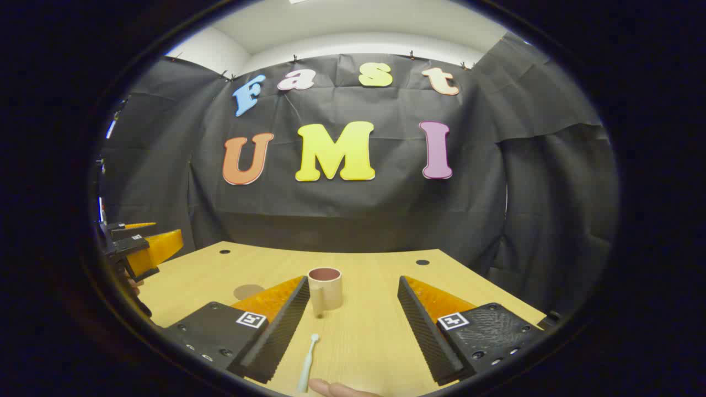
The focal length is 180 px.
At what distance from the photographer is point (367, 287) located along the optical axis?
0.48m

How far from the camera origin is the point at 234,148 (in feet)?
2.53

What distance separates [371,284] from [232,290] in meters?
0.41

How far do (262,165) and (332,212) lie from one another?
0.44 metres

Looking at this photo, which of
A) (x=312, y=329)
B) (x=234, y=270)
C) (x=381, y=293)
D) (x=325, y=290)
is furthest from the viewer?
(x=234, y=270)

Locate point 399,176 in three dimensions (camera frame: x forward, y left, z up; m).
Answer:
(0.750, -0.208, 0.192)

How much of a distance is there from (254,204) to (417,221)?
763 millimetres

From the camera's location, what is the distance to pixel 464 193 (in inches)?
29.33

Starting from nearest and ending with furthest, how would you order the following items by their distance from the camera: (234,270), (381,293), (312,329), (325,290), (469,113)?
(312,329) → (325,290) → (381,293) → (234,270) → (469,113)

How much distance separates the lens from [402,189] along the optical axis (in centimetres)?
75.5

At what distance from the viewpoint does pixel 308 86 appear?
0.74 meters

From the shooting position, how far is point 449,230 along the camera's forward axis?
0.77 m

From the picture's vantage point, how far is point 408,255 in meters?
0.72

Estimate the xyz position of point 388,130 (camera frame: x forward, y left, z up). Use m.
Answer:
(0.738, -0.170, 0.441)

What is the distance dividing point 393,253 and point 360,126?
663mm

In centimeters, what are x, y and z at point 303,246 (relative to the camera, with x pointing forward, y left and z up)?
(79.0, 21.3, -15.5)

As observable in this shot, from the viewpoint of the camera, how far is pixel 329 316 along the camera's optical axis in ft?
1.10

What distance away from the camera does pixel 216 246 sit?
0.73 meters

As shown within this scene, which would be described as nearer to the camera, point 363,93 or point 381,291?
point 381,291

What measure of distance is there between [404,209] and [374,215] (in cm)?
13.2

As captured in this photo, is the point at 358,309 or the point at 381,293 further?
the point at 381,293

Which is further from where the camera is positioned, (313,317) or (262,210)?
(262,210)

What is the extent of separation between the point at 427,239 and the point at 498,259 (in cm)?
51.7
